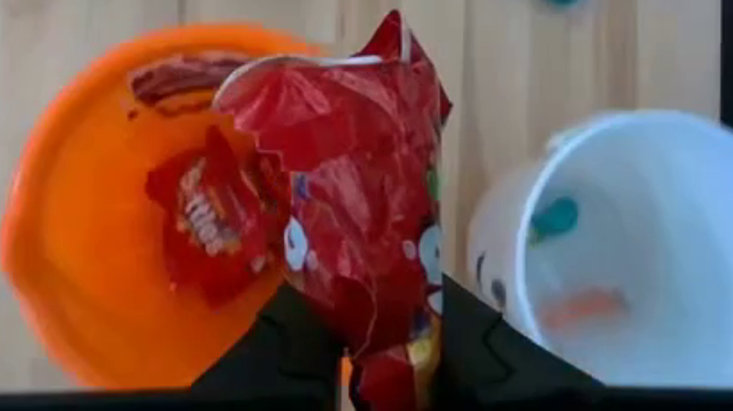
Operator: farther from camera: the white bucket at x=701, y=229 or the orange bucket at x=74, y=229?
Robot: The white bucket.
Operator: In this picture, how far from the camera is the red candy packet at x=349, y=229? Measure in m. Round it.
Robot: 0.07 metres.
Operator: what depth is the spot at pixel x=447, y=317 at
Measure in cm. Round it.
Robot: 8 centimetres.
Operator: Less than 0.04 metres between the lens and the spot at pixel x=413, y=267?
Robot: No.
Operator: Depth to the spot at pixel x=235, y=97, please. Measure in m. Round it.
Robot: 0.08 metres.
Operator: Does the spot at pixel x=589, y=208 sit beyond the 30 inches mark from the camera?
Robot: No.
